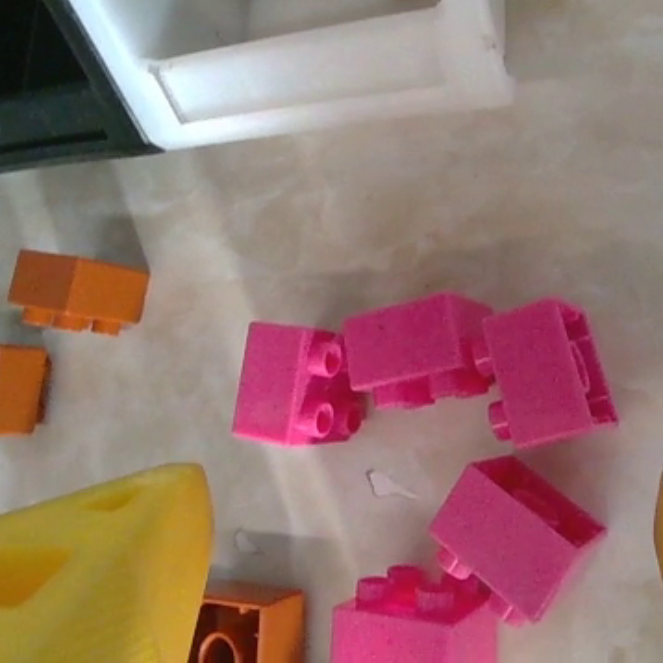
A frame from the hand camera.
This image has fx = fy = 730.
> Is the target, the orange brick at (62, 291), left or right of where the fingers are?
To grasp the orange brick at (62, 291), the jaws have to slide left.
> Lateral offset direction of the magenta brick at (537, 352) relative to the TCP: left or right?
Compared with the jaws, the magenta brick at (537, 352) is off to the right.
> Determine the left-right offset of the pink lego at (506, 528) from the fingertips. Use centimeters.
The left/right gap between the gripper fingers and the pink lego at (506, 528) measures 1.7 cm right.
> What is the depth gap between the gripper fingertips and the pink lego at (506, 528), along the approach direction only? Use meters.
Along the tool axis, the pink lego at (506, 528) sits beyond the tool tip by 0.049 m.
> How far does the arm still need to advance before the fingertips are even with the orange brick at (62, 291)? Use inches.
The remaining forward travel before the fingers are even with the orange brick at (62, 291) is 5.4 in.
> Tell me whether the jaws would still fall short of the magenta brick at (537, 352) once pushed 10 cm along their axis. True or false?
false
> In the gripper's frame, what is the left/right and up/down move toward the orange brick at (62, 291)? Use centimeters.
The in-plane displacement from the gripper axis to the orange brick at (62, 291) amounts to 12.1 cm left and 5.0 cm down.
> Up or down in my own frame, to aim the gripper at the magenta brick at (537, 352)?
In the end effector's frame, pointing straight at the magenta brick at (537, 352) requires the gripper to move down.
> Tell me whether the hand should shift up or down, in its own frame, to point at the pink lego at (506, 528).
For pointing at the pink lego at (506, 528), the required vertical shift in the end effector's frame is down.
